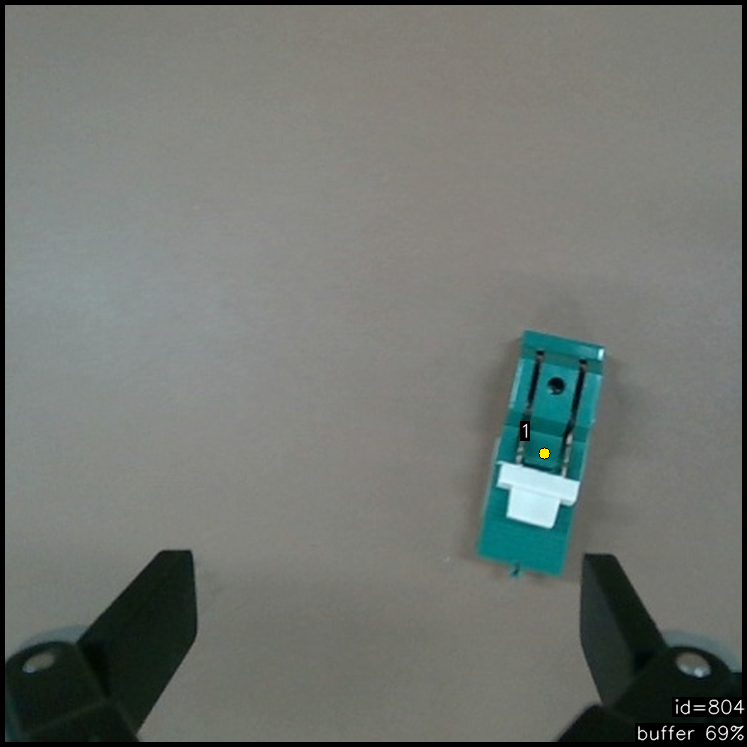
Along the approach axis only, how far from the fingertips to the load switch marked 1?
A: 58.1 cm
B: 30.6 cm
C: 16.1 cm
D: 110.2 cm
C
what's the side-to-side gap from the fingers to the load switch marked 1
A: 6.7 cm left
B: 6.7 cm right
B
